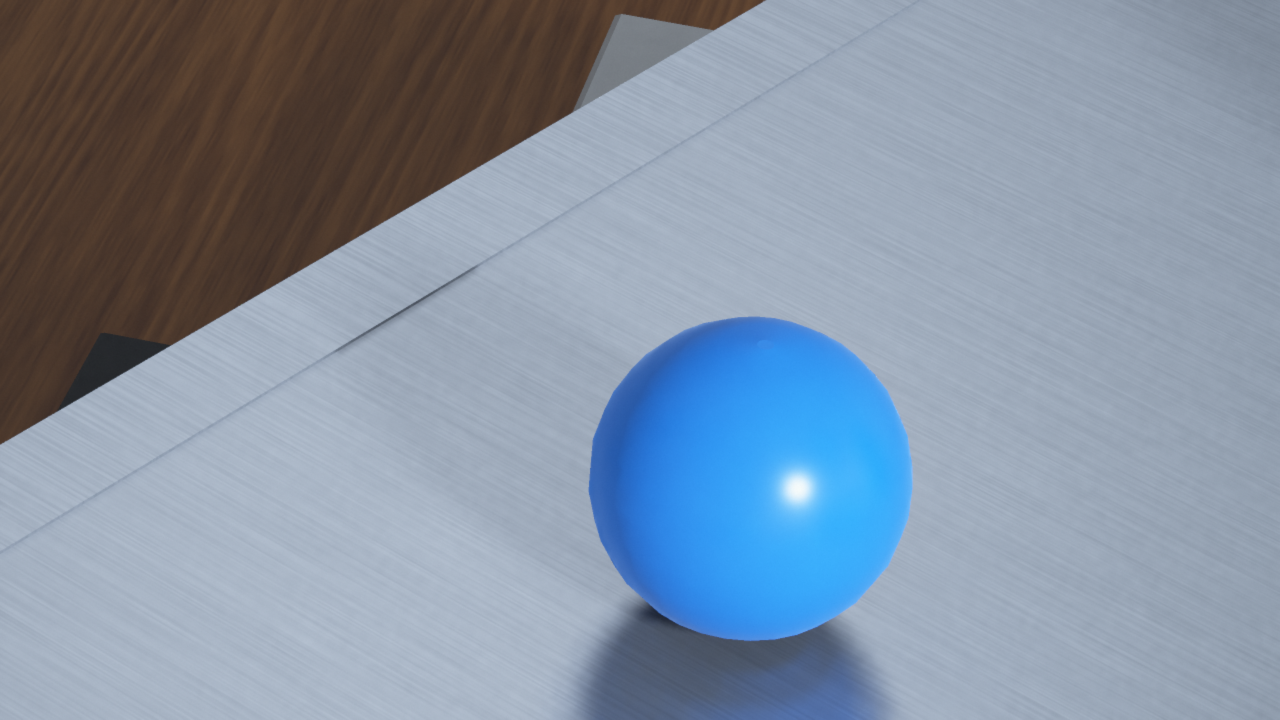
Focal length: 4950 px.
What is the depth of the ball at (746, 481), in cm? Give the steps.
Physical size ≈ 4.2 cm
Endpoints: (643, 598), (857, 358)
Apparent size = √((857 - 643)² + (598 - 358)²) = 322 px
Depth = focal length × physical size / apparent size = 4950 × 4.2 / 322 = 64.6 cm
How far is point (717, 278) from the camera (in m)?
0.732
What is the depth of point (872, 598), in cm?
67.0
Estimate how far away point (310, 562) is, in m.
0.667
